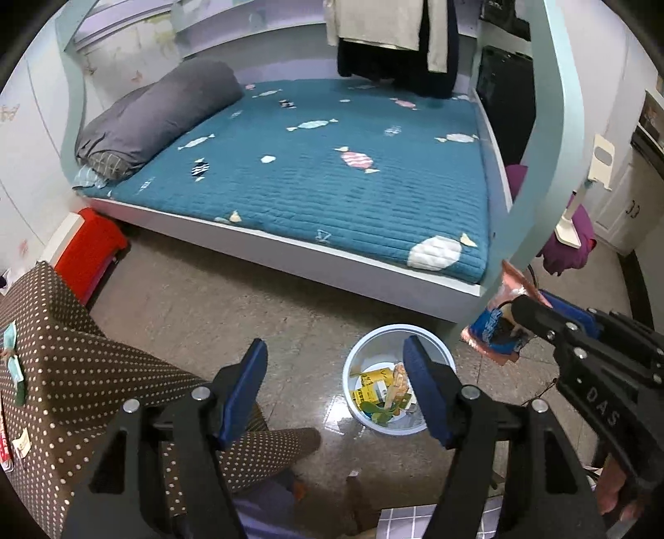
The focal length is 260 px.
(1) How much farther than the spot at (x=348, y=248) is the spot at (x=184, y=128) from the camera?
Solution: Roughly 413 millimeters
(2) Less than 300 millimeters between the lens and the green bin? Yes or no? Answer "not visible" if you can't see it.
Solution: not visible
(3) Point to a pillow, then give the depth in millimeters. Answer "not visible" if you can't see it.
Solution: (x=157, y=116), 742 millimeters
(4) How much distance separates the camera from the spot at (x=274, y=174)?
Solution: Roughly 610 millimeters
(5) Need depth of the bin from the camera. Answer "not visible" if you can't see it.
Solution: Roughly 682 millimeters
